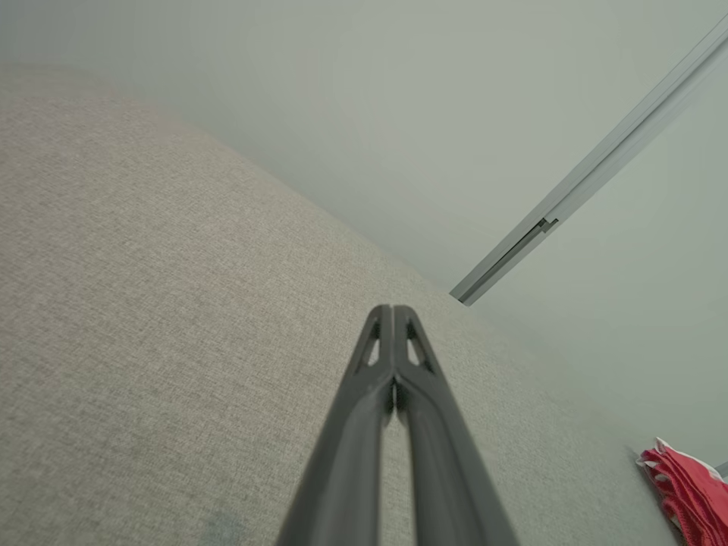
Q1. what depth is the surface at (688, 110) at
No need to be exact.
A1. approx. 0.54 m

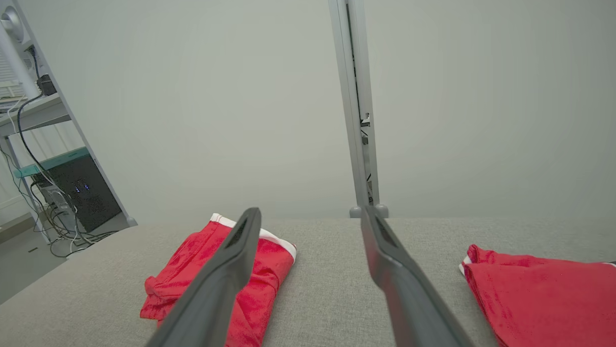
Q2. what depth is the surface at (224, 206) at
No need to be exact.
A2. approx. 0.86 m

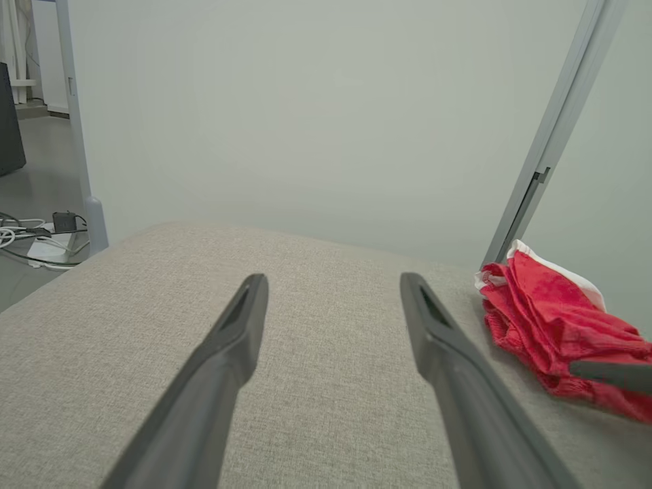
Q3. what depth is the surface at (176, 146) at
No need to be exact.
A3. approx. 0.72 m

